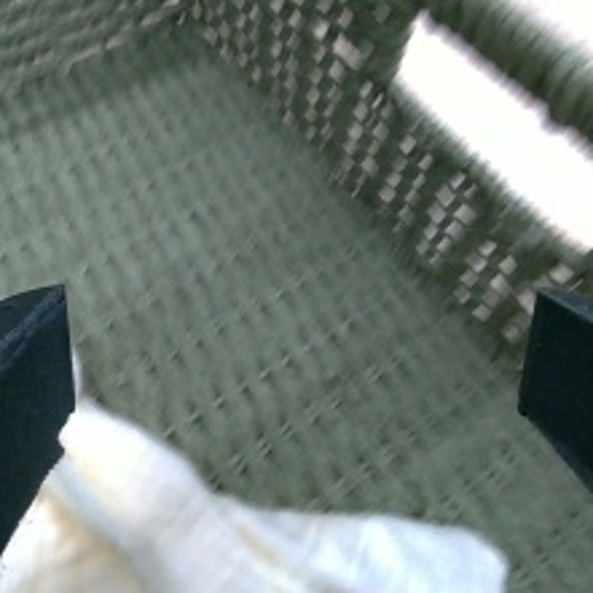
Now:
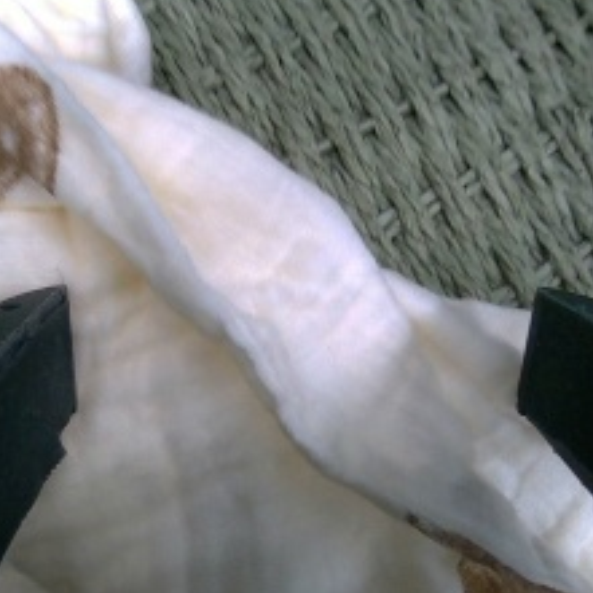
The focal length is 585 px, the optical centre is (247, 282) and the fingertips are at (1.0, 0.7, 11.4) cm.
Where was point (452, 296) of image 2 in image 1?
[280, 508]
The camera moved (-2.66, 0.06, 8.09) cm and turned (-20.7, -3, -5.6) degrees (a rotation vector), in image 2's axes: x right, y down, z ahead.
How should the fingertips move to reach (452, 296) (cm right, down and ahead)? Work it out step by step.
Same point in image 1: (280, 508)
Lens distortion: small
Corrected for the turn = (280, 508) rotated by (20.7, 3, 5.6) degrees = (297, 290)
Parallax in x = 297 - 452 = -155 px
Pixels from centre = 297 - 247 = 50 px
Depth = (focal length · move right - pixels from centre · move ahead) / parallax = (585 · (-2.66) - 50 · 8.09) / (-155) = (-1556.1 - 404.5) / (-155) = -1960.6 / (-155) = 12.6 cm
Right of the camera = (x - centre x) · depth / focal length = (452 - 247) · 12.6 / 585 = 4.4 cm
Down from the camera = (y - centre y) · depth / focal length = (296 - 282) · 12.6 / 585 = 0.3 cm
From the fingertips = (right, down, depth) - fingertips = (4.4, 0.3, 12.6) - (1.0, 0.7, 11.4) = (3.4, -0.4, 1.2) cm
Between the fingers? maybe
